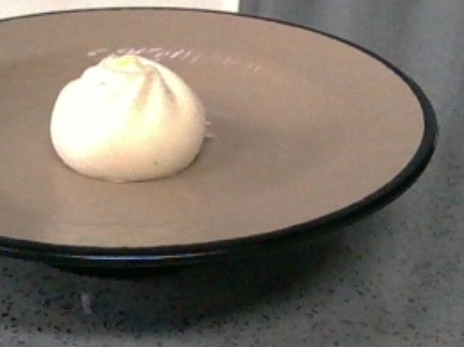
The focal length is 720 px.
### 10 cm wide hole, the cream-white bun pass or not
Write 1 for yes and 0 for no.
1

